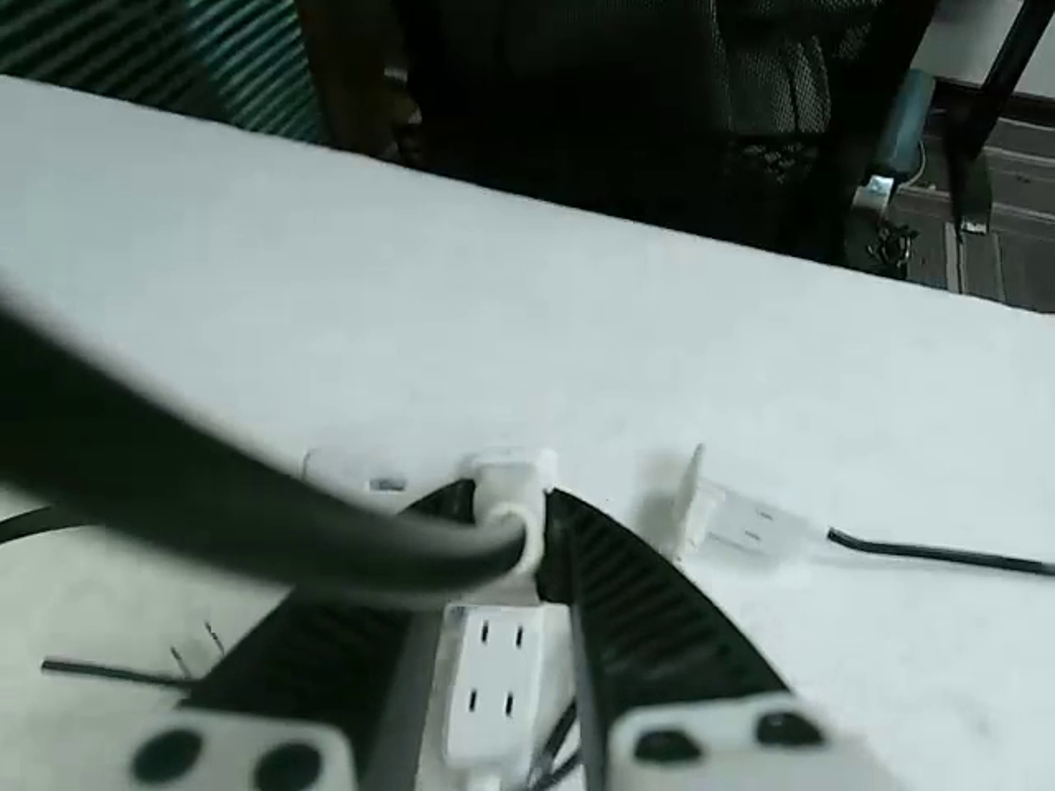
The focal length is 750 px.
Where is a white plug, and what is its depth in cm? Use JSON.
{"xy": [492, 712], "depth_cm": 25.4}
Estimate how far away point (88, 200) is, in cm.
44.1
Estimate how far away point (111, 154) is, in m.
0.471
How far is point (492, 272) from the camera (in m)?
0.397
